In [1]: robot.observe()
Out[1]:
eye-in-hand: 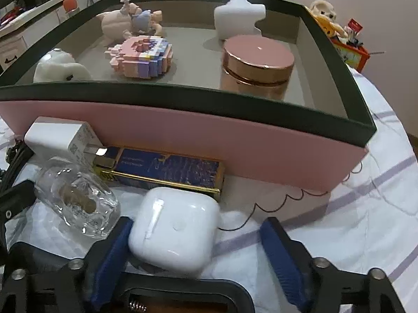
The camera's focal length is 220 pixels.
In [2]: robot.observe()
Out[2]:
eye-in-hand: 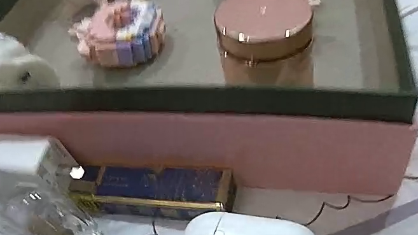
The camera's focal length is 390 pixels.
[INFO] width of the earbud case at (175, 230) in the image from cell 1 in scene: 41 mm
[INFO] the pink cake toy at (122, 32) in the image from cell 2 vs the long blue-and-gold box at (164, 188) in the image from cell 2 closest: the long blue-and-gold box
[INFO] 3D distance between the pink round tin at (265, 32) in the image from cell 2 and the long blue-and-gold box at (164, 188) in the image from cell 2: 81 mm
